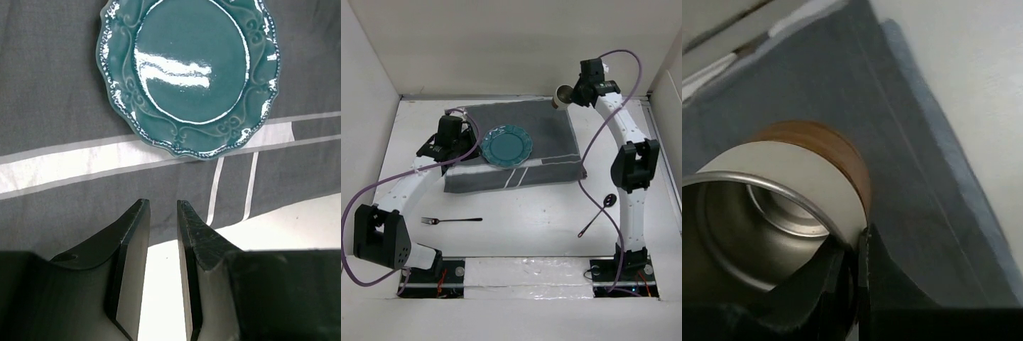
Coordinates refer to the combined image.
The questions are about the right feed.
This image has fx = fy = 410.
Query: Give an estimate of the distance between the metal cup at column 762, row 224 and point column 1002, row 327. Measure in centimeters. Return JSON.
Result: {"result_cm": 16}
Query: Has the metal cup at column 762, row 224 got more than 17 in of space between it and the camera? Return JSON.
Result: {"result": false}
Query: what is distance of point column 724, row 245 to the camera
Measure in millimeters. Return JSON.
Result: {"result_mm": 168}
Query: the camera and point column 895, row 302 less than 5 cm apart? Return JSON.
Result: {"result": false}
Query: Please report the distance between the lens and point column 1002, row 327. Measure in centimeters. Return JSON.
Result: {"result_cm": 3}
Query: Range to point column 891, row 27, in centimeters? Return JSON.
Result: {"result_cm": 30}
